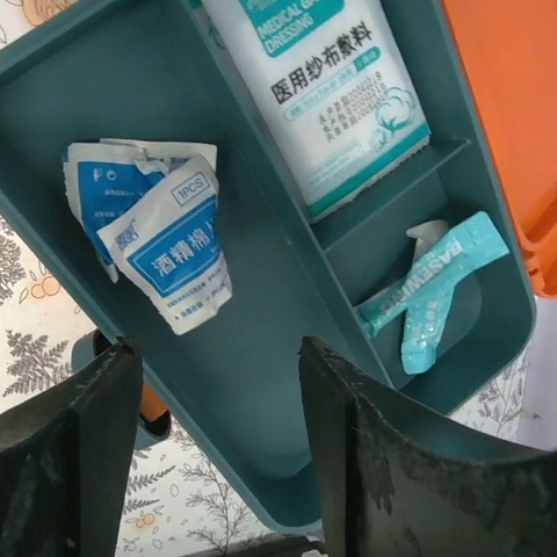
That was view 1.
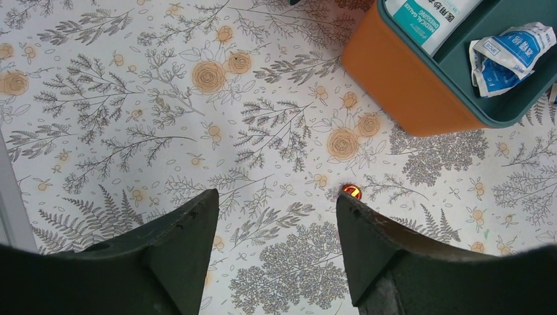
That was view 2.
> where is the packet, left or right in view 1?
Left
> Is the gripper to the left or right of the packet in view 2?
Left
